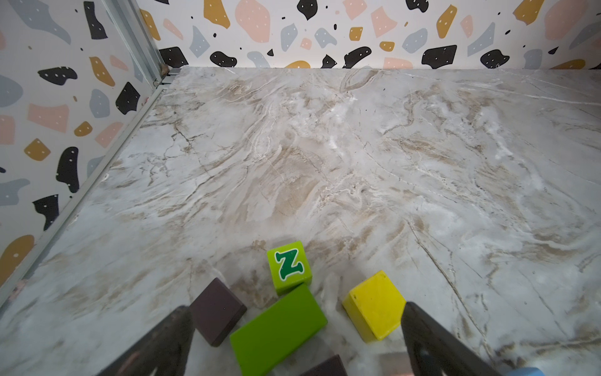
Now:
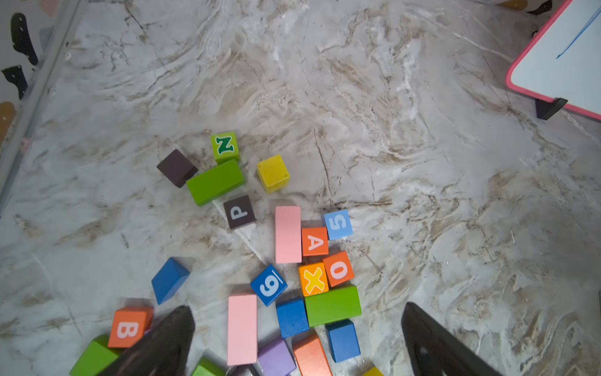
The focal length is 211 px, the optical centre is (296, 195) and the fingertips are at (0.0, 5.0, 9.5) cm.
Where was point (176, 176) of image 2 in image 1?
[213, 331]
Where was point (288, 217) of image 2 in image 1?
out of view
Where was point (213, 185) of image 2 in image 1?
[274, 340]
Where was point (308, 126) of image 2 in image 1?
[398, 218]
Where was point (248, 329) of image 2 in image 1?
out of view
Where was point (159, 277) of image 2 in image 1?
out of view
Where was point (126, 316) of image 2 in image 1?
out of view
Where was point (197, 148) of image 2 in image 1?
[245, 270]
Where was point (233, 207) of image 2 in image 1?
out of view
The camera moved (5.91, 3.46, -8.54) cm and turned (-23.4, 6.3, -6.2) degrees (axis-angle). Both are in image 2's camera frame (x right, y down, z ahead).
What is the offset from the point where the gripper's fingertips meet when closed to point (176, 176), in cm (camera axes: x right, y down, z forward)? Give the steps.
In image 1: (213, 331)
Lens distortion: small, but non-square pixels can throw off triangulation
Estimated depth ≈ 23.6 cm
Right of the camera = (x - centre x) × depth / focal length = (176 - 296) × 23.6 / 211 = -13.4 cm
Down from the camera = (y - centre y) × depth / focal length = (176 - 195) × 23.6 / 211 = -2.1 cm
From the fingertips = (right, down, depth) - fingertips = (-13.4, -2.1, 23.6) - (0.0, 5.0, 9.5) = (-13.4, -7.1, 14.1) cm
If I closed now, would that point be between the fingertips? no
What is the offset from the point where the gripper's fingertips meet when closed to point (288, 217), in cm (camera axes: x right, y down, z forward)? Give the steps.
In image 1: out of view, so can't triangulate
Estimated depth ≈ 24.2 cm
Right of the camera ≈ -1.0 cm
Down from the camera ≈ 2.3 cm
From the fingertips = (right, down, depth) - fingertips = (-1.0, 2.3, 24.2) - (0.0, 5.0, 9.5) = (-1.0, -2.7, 14.7) cm
If I closed now, would that point be between the fingertips? no
